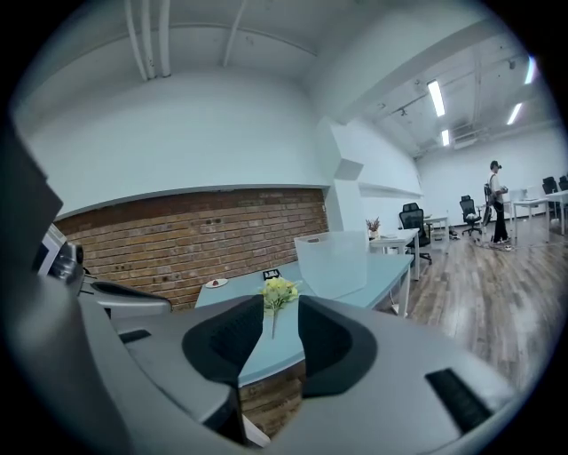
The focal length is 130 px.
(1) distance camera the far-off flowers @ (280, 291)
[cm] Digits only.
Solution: 46.4
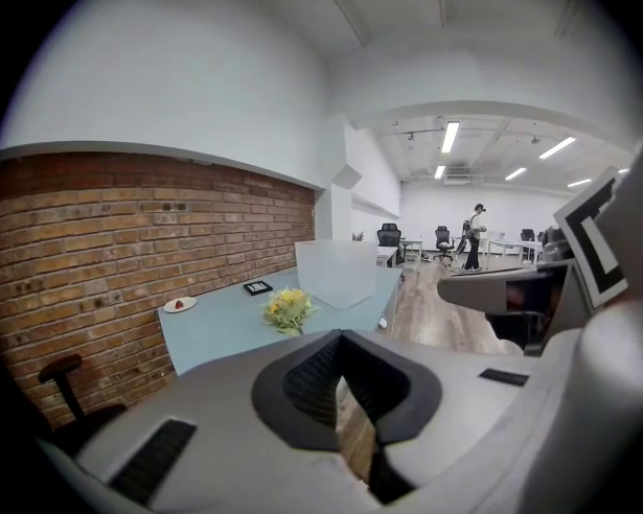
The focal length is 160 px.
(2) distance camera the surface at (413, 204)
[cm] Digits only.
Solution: 494.6
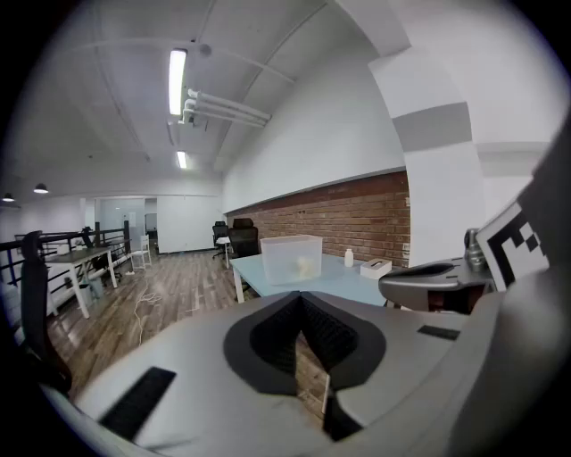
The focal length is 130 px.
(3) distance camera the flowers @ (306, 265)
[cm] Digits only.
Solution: 74.9
